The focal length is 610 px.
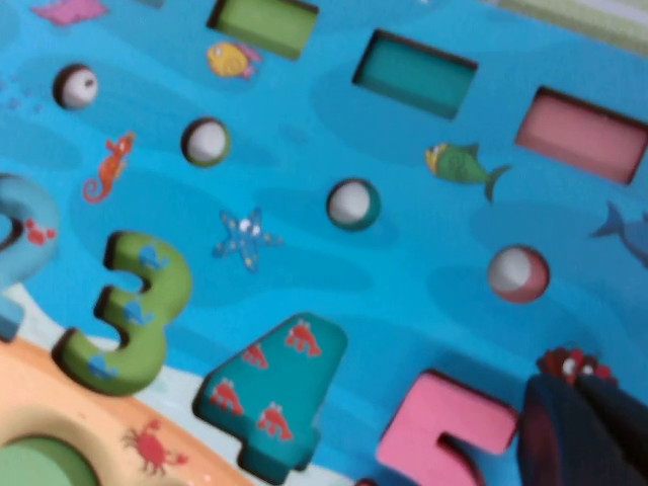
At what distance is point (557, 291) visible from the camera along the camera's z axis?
12.9 cm

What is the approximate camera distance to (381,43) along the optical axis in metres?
0.14

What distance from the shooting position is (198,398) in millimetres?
145

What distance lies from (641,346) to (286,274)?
2.98 inches

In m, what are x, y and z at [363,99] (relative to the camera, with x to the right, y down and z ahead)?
(0.011, -0.035, 0.140)

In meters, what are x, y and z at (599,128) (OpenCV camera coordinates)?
(0.061, -0.026, 0.132)

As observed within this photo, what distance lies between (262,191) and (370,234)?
0.088 ft

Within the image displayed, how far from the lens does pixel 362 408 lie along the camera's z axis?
13.5cm

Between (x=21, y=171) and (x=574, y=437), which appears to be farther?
(x=21, y=171)

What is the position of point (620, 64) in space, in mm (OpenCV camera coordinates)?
(64, -40, 130)

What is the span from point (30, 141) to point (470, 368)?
0.393 feet

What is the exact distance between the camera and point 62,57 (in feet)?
0.51

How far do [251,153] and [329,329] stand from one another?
0.04 metres

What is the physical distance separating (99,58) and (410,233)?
0.09m

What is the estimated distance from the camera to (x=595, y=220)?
129 mm

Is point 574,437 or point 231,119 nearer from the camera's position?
point 574,437

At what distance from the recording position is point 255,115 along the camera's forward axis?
0.14 m

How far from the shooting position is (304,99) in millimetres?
142

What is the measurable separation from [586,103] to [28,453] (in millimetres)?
147

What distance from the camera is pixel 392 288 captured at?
0.14m

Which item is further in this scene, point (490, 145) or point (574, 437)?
point (490, 145)
